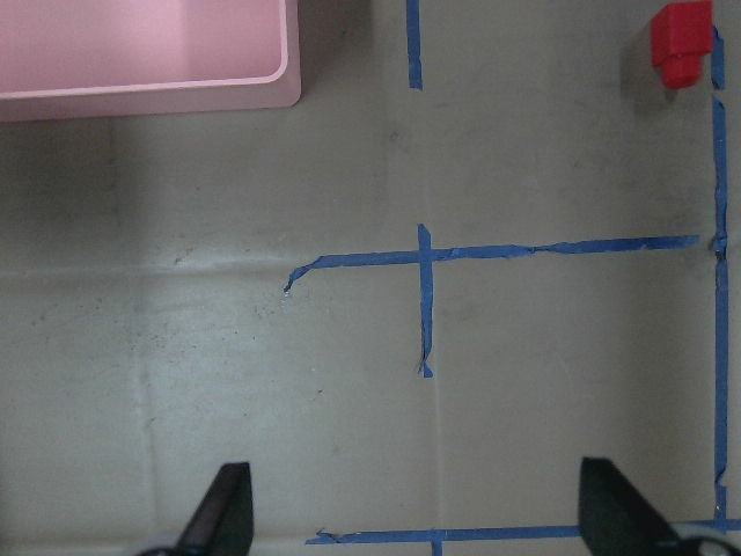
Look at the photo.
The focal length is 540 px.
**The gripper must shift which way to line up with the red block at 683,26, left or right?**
The red block at 683,26? right.

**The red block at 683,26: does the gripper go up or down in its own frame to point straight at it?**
Shift up.

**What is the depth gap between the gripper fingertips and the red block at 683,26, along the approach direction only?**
That'd be 25.8 centimetres.

